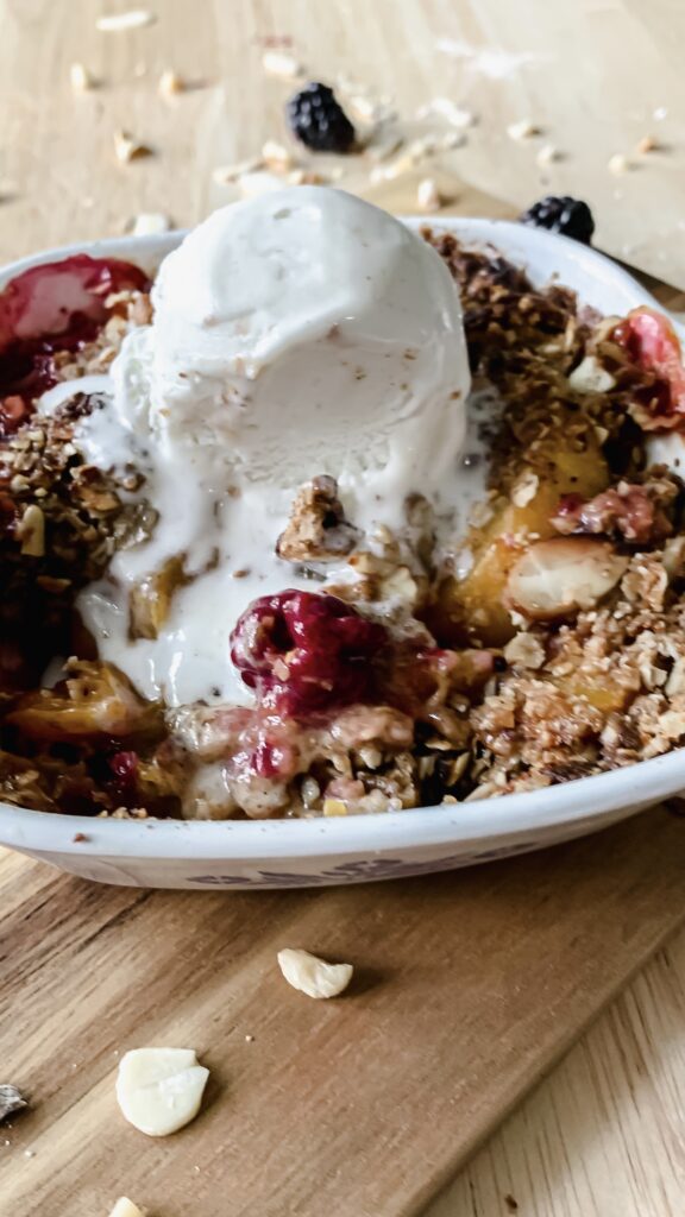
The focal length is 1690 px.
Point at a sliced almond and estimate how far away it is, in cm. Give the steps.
Location: (564, 577)
Edge pixels: (506, 597), (623, 556)
Span in the image = sqrt((623 - 506)**2 + (597 - 556)**2) = 124 px
Real span ~ 1.9 cm
Depth = focal length * real span / span in the image = 1690 * 1.9 / 124 = 25.9 cm
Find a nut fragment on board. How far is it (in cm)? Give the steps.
Location: (159, 1088)
Edge pixels: (130, 1123), (194, 1053)
Span in the image = sqrt((194 - 130)**2 + (1123 - 1053)**2) = 95 px
Real span ~ 1.4 cm
Depth = focal length * real span / span in the image = 1690 * 1.4 / 95 = 24.9 cm
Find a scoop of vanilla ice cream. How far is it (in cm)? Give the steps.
Location: (274, 416)
Edge pixels: (134, 682), (383, 212)
Span in the image = sqrt((383 - 134)**2 + (682 - 212)**2) = 532 px
Real span ~ 8.6 cm
Depth = focal length * real span / span in the image = 1690 * 8.6 / 532 = 27.3 cm
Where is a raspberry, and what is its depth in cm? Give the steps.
Location: (305, 651)
Edge pixels: (231, 642), (371, 660)
Span in the image = sqrt((371 - 231)**2 + (660 - 642)**2) = 141 px
Real span ~ 2.1 cm
Depth = focal length * real span / span in the image = 1690 * 2.1 / 141 = 25.2 cm
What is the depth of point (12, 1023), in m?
0.253
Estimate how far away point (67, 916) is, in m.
0.265
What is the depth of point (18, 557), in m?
0.274
